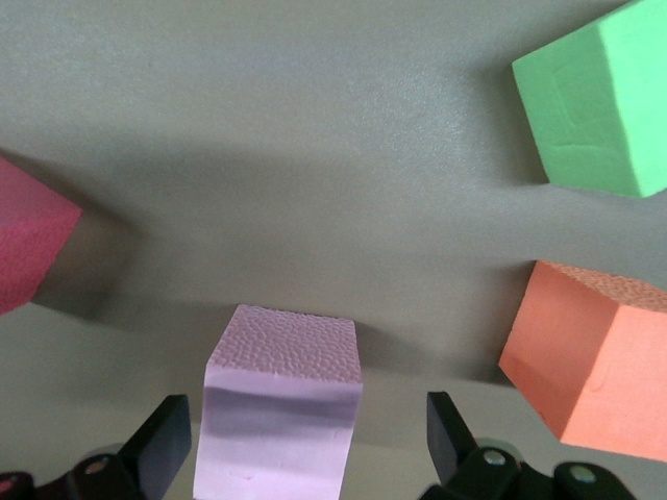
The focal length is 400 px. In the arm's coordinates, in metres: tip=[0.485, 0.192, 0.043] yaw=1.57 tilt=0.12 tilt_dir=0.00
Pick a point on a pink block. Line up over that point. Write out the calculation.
Pink block: pixel (283, 370)
Spot straight below the gripper: (309, 398)
Gap right in the picture ≈ -0.010 m
Gap up in the picture ≈ 0.016 m
Picture right, in the arm's axes = (cos(yaw), sin(yaw)) = (cos(1.57), sin(1.57)) = (0.001, 1.000)
Picture up, in the arm's axes = (-sin(yaw), cos(yaw)) = (-1.000, 0.001)
Move = gap right * picture right + gap up * picture up = -0.010 * (0.001, 1.000) + 0.016 * (-1.000, 0.001) = (-0.016, -0.010) m
Target = tip + move = (0.485, 0.192) + (-0.016, -0.010) = (0.469, 0.182) m
Distance to move = sqrt((-0.016)^2 + (-0.010)^2) = 0.019 m
Lined up before moving (within 0.02 m)? 0.019 < 0.02, so yes
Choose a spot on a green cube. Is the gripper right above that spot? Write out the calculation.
Green cube: pixel (594, 85)
Spot straight below the gripper: (309, 398)
Gap right in the picture ≈ 0.099 m
Gap up in the picture ≈ 0.118 m
Picture right, in the arm's axes = (cos(yaw), sin(yaw)) = (cos(1.57), sin(1.57)) = (0.001, 1.000)
Picture up, in the arm's axes = (-sin(yaw), cos(yaw)) = (-1.000, 0.001)
Move = gap right * picture right + gap up * picture up = 0.099 * (0.001, 1.000) + 0.118 * (-1.000, 0.001) = (-0.118, 0.099) m
Target = tip + move = (0.485, 0.192) + (-0.118, 0.099) = (0.367, 0.291) m
Distance to move = sqrt((-0.118)^2 + 0.099^2) = 0.154 m
Lined up (within 0.02 m)? 0.154 >= 0.02, so no
